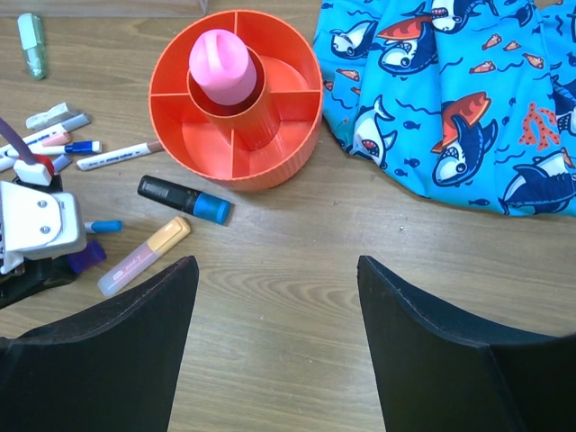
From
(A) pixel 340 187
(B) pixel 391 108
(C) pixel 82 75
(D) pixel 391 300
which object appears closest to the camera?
(D) pixel 391 300

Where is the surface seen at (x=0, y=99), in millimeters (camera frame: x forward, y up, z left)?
(441, 150, 366)

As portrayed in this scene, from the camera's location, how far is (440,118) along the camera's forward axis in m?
0.33

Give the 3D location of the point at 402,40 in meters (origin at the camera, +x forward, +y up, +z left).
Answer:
(0.343, 0.173, -0.110)

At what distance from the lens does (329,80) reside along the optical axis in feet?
1.16

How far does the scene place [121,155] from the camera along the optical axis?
0.40m

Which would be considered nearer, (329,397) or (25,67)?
(329,397)

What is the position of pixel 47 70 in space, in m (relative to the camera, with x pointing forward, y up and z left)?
(0.437, 0.184, 0.304)

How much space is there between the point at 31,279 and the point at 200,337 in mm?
163

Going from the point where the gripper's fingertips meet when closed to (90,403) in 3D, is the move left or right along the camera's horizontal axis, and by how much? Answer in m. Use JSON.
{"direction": "left", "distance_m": 0.033}

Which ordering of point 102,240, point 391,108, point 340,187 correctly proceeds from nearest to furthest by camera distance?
point 391,108
point 340,187
point 102,240

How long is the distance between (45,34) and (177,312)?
0.50 metres

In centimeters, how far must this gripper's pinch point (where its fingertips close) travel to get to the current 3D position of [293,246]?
22.0

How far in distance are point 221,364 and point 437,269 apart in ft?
0.78

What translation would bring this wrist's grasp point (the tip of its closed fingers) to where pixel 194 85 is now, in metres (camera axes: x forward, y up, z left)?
(0.124, 0.122, 0.068)

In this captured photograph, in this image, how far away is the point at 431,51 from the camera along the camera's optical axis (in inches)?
13.21

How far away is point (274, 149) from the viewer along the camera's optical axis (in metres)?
0.36

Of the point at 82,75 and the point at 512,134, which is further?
the point at 82,75

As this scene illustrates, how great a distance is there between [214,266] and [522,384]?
13.71 inches

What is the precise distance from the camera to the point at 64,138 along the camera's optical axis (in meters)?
0.41

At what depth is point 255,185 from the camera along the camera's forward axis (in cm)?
32.9

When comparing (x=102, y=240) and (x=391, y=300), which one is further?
(x=102, y=240)

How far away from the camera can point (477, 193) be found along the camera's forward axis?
0.32 meters

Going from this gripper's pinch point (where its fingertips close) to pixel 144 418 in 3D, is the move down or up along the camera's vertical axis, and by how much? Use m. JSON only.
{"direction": "down", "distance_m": 0.034}

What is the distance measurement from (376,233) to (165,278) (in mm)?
275

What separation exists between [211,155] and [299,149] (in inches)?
4.41

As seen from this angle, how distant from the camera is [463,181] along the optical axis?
1.033 ft
